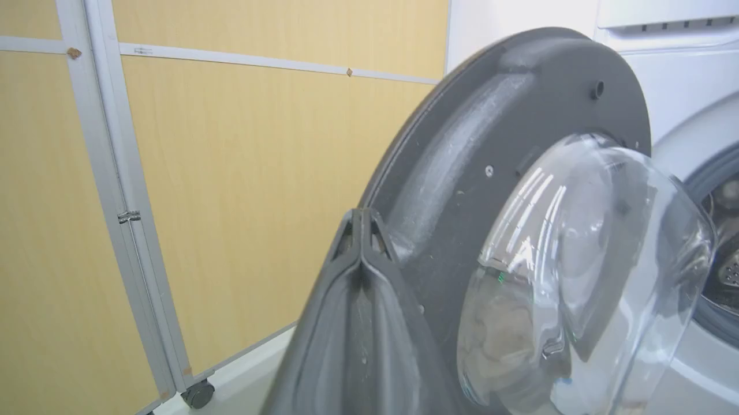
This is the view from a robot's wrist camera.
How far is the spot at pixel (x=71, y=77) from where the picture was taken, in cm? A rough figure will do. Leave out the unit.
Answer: 39
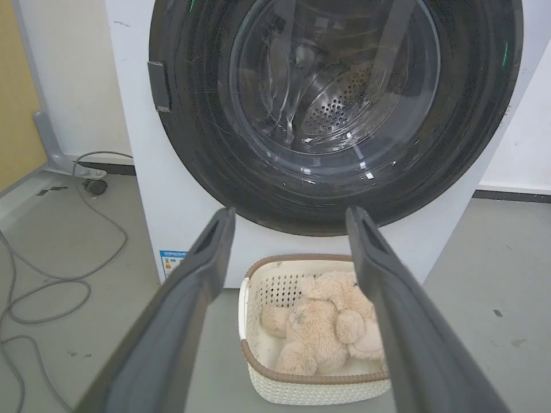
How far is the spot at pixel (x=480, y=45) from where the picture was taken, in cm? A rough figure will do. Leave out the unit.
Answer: 34
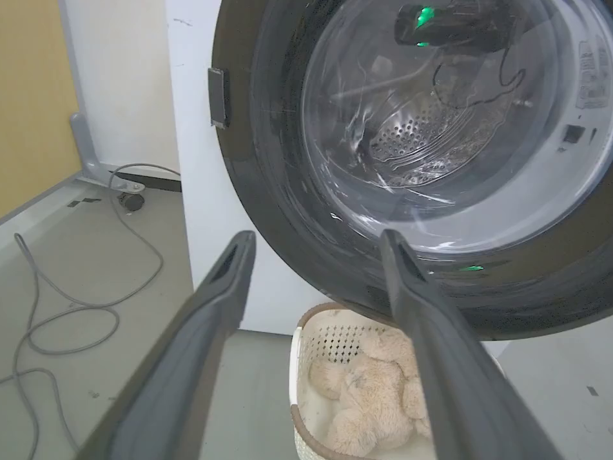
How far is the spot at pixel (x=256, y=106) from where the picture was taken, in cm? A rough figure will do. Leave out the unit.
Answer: 36
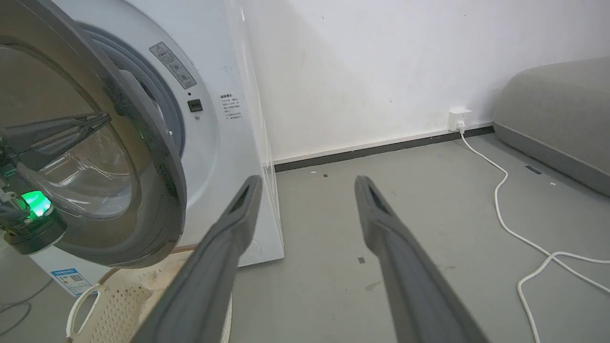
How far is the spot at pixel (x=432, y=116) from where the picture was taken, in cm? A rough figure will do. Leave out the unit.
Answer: 112
